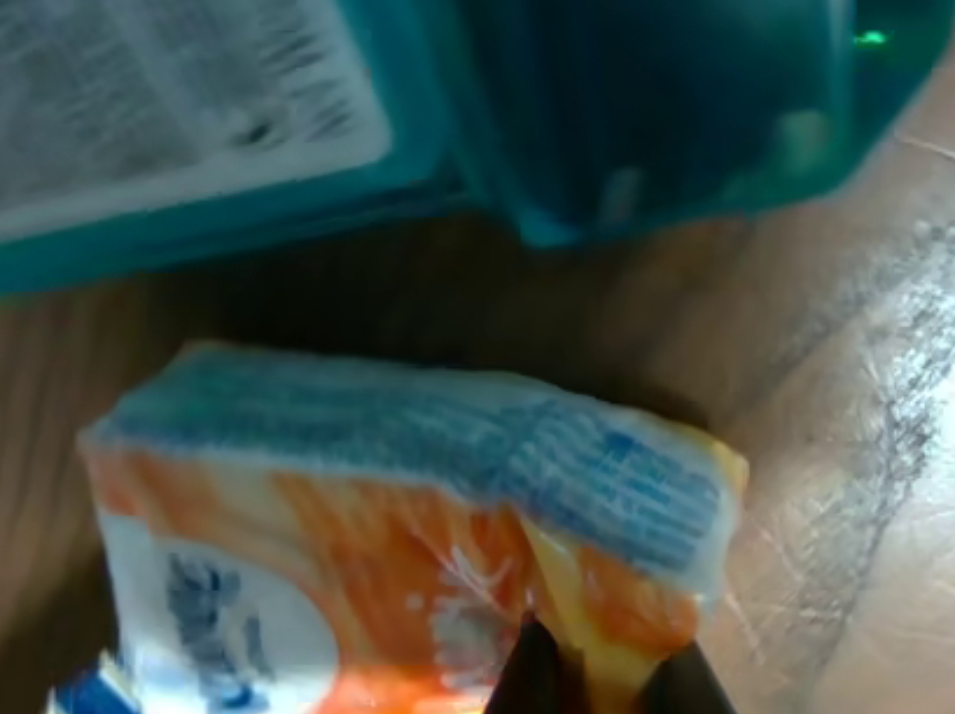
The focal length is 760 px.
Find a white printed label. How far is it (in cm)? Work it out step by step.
Position in the image: (229, 645)
Edge pixels: (120, 617), (327, 691)
Size in the image = sqrt((327 - 120)^2 + (691 - 617)^2) = 220 px
Actual size ≈ 2.6 cm
Depth = focal length * actual size / size in the image = 760 * 2.6 / 220 = 9.0 cm
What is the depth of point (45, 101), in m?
0.054
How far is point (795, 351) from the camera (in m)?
0.090
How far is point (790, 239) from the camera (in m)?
0.084
